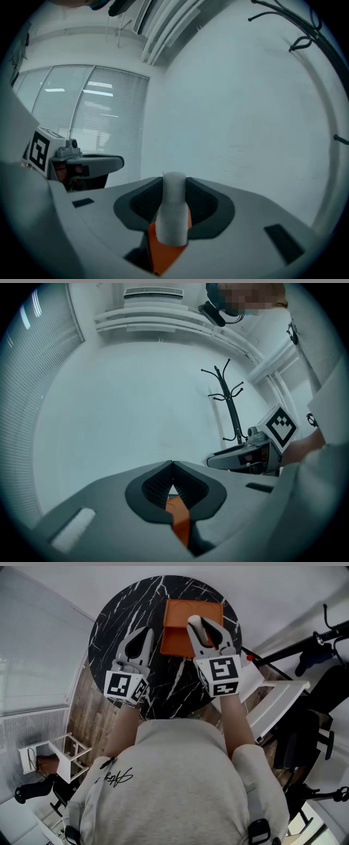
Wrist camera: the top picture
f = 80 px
### I need to know which of point column 189, row 74 and point column 153, row 143 is farther from the camera. Reply in plain English.
When point column 189, row 74 and point column 153, row 143 are compared by camera distance, the farther is point column 153, row 143.

### distance point column 189, row 74 and point column 143, row 120
Measure in cm. Reply in plain English.
The real-world distance between point column 189, row 74 and point column 143, row 120 is approximately 94.7 centimetres.

### What's the camera depth reading for point column 185, row 204 (cm)? Reply in plain English.
In camera coordinates, point column 185, row 204 has a depth of 10.0 centimetres.

### Report the depth value at point column 216, row 119. Measure in cm. Reply in plain English.
The camera is separated from point column 216, row 119 by 49.9 centimetres.

### distance from point column 195, row 109 to point column 153, row 143 (cm)? Reply in plain English.
Measured in 3D, the distance from point column 195, row 109 to point column 153, row 143 is 87.2 centimetres.

### Tell me the distance from the viewpoint to point column 195, row 109. Measure in cm. Reply in plain English.
From the viewpoint of this photo, point column 195, row 109 is 66.9 centimetres away.

